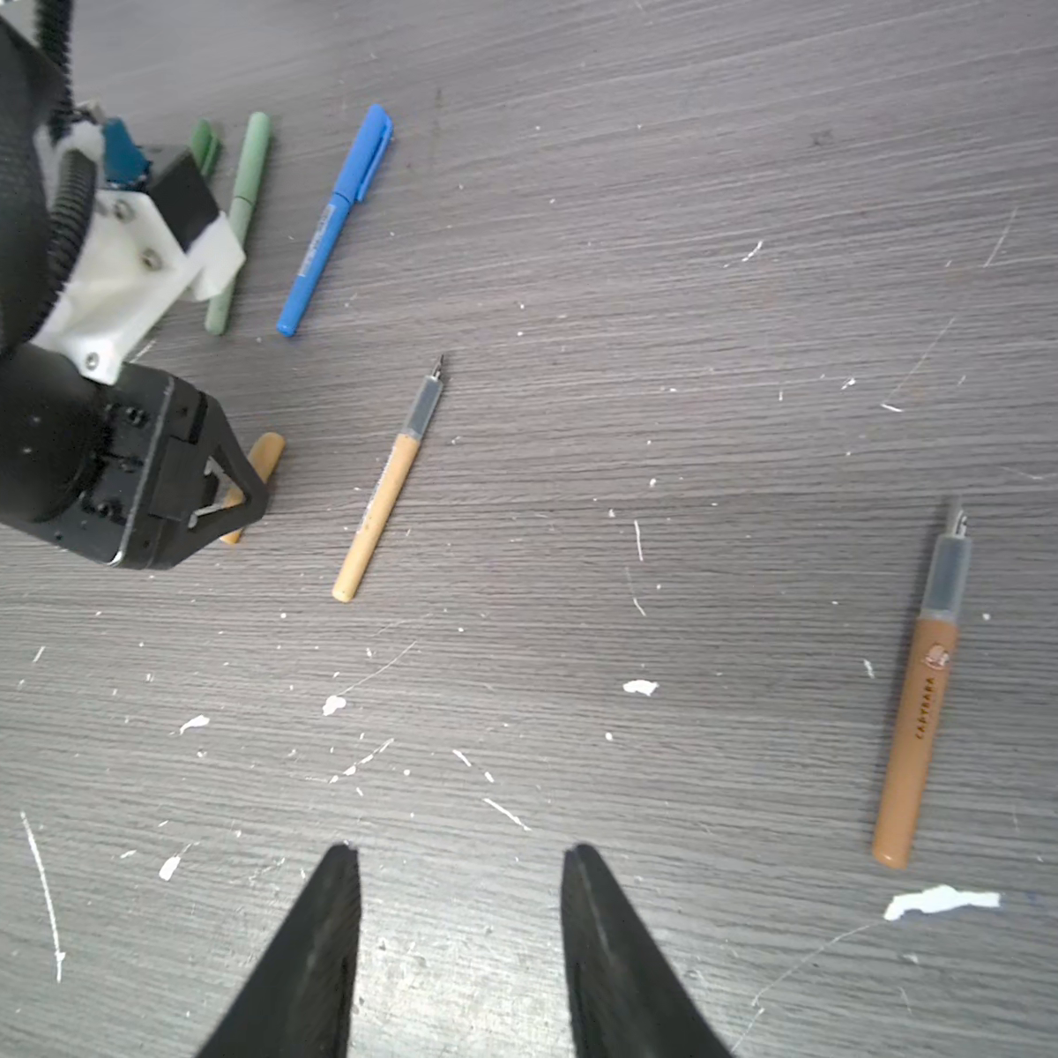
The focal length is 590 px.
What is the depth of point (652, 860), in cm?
22.3
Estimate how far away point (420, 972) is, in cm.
23.7
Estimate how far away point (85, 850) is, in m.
0.293
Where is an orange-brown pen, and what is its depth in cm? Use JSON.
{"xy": [914, 715], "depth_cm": 20.4}
